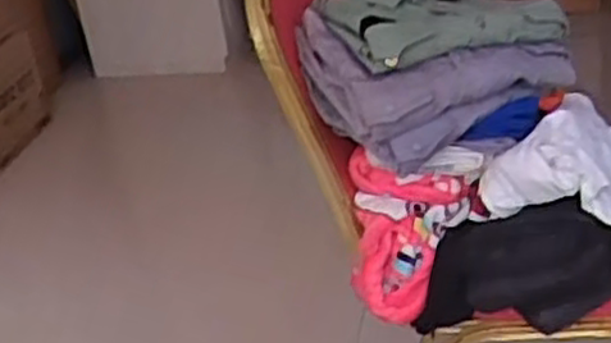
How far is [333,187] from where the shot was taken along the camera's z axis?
128.7cm

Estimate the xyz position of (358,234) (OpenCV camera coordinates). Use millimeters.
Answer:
(73, 88, 1285)

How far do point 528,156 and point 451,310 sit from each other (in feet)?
0.835

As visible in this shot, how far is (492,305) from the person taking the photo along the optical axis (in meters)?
1.239

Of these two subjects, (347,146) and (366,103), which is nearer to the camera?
(366,103)

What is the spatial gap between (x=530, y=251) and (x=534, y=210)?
5.8cm

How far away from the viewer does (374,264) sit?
124.3 centimetres

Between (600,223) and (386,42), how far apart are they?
1.138ft

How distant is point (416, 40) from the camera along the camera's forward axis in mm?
1093

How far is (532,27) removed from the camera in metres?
1.163

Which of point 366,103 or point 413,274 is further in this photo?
point 413,274

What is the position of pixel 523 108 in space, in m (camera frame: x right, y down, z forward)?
(0.276, -0.081, 1.163)

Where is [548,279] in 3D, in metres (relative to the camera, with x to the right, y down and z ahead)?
(0.312, 0.139, 1.173)

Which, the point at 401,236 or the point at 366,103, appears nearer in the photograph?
the point at 366,103

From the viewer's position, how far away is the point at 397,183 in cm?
121.9

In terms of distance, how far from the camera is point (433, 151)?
112.1cm

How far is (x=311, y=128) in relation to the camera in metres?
1.230

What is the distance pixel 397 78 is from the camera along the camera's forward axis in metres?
1.081

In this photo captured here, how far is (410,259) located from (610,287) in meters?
0.261

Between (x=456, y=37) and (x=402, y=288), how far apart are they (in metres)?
0.346

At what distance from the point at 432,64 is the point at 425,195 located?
20.1 centimetres
